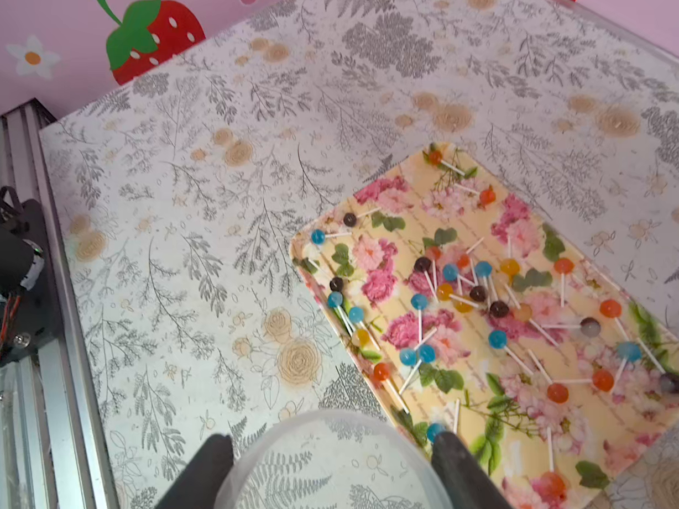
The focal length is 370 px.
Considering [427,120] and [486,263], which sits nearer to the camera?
[486,263]

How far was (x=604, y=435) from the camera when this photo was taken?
0.930ft

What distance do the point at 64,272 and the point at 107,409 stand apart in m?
0.174

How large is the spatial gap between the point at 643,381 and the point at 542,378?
0.073 m

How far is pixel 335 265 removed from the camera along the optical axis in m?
0.375

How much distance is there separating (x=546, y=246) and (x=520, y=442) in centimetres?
16.4

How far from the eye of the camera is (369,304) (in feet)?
1.153

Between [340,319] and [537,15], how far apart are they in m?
0.474

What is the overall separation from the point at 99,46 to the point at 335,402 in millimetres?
630

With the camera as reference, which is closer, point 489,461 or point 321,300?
point 489,461

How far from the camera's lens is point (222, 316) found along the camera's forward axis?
37.1 centimetres

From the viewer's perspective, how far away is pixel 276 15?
59.5 cm

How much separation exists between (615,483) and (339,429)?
283mm

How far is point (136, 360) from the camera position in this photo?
36.2cm

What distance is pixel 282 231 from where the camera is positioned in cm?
40.6

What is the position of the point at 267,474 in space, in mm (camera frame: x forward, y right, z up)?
(94, -18, -52)

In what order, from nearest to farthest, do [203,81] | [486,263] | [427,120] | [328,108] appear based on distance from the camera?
[486,263] < [427,120] < [328,108] < [203,81]

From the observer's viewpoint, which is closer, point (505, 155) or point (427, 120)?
point (505, 155)

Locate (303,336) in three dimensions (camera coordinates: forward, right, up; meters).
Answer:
(0.350, -0.035, -0.072)

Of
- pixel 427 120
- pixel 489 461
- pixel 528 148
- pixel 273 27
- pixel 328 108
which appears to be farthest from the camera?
pixel 273 27

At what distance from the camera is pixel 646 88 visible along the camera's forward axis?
42.8 centimetres

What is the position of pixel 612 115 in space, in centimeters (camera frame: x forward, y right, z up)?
(41.7, 30.2, 14.4)

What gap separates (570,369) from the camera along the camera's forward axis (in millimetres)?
305
